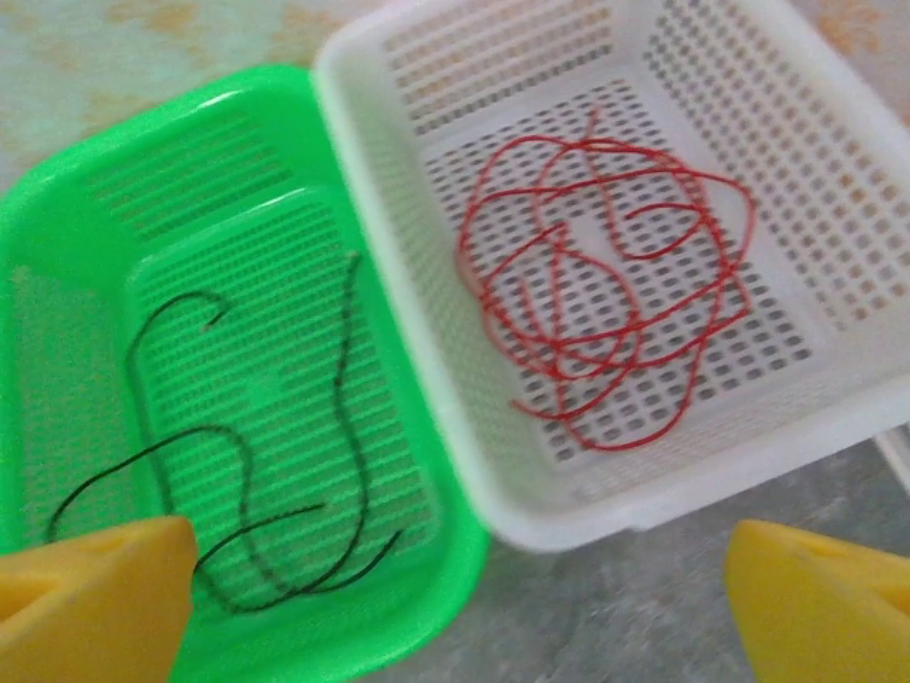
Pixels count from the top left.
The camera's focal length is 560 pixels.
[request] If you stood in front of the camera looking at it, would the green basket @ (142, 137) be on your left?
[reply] No.
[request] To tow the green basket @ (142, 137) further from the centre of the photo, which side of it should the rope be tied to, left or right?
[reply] Left.
